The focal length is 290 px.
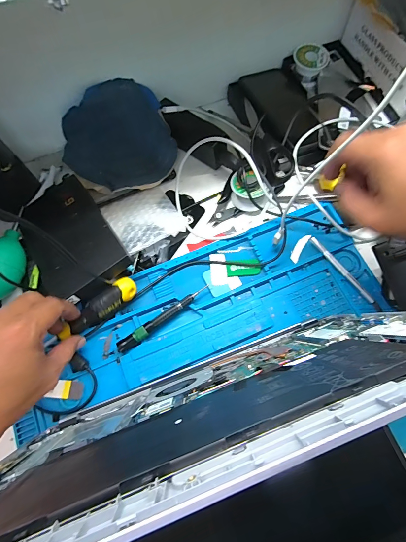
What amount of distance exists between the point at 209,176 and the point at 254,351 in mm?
273

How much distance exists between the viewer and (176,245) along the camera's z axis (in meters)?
0.407

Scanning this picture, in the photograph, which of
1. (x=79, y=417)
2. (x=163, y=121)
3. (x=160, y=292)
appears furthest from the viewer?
(x=163, y=121)

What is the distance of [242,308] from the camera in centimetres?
35.8

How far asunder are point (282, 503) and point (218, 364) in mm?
215

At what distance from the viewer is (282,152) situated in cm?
40.4

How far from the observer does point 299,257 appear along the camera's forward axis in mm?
387

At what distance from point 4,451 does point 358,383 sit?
377 millimetres

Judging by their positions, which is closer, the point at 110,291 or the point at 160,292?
the point at 110,291

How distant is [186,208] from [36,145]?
0.240 m

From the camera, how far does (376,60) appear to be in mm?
442

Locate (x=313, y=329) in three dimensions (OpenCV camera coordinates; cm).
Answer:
(12.6, 6.7, 31.3)

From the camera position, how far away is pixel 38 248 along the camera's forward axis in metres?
0.365

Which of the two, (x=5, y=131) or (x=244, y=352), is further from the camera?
(x=5, y=131)

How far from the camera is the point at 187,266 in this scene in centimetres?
39.0

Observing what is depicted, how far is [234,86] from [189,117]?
109 millimetres

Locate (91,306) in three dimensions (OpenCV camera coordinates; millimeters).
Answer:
(-130, 44, 340)

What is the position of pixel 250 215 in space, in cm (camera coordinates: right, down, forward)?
(6.8, -7.6, 41.4)

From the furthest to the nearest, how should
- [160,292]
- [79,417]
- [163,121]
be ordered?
1. [163,121]
2. [160,292]
3. [79,417]

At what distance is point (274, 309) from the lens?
36.1 cm

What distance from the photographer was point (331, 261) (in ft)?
1.217

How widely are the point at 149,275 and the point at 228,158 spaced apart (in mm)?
198
